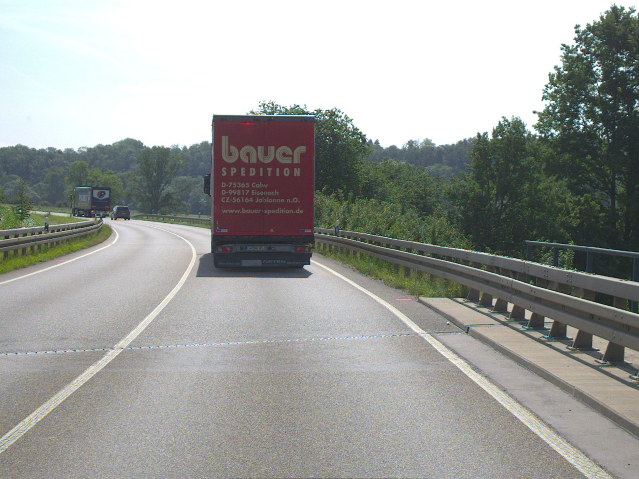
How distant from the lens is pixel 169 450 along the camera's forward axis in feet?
29.0

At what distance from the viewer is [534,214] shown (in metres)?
78.7

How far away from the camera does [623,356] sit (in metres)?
13.4

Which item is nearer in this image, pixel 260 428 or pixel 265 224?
pixel 260 428

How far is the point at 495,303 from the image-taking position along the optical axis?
2129cm

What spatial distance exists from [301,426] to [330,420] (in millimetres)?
428

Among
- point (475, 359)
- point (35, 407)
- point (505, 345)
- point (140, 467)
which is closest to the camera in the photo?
point (140, 467)

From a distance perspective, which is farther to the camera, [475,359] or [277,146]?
[277,146]

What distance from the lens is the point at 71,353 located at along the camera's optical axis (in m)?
14.9

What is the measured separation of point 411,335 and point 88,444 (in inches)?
338

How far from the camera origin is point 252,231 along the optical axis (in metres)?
33.6

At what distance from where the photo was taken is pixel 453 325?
18.7 meters

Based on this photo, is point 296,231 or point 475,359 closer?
point 475,359

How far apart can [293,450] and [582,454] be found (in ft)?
6.10

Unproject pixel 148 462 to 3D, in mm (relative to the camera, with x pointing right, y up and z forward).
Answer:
(-1053, -1360, 8417)

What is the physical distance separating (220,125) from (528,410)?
23.4 m

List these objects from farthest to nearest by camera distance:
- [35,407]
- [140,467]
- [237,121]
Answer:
[237,121] → [35,407] → [140,467]

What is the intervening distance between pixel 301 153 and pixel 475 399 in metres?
22.5

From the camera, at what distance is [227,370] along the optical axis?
44.0ft

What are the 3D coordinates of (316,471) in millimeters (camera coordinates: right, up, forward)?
(-16, -1373, 8164)

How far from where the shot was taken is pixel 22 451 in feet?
28.7

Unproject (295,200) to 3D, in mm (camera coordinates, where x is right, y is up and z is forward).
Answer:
(-590, 956, 33494)

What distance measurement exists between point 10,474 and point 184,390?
374 cm
